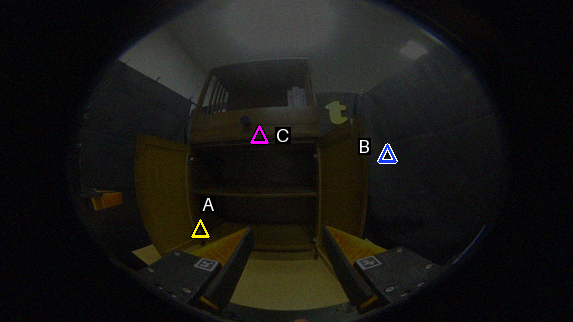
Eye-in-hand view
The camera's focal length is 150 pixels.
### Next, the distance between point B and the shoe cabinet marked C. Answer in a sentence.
From point B to the shoe cabinet marked C it is 31 inches.

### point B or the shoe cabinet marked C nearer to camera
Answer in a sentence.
Looking at point B and the shoe cabinet marked C, the camera sits closer to the shoe cabinet marked C.

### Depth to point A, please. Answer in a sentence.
The estimated depth of point A from the camera is 20 inches.

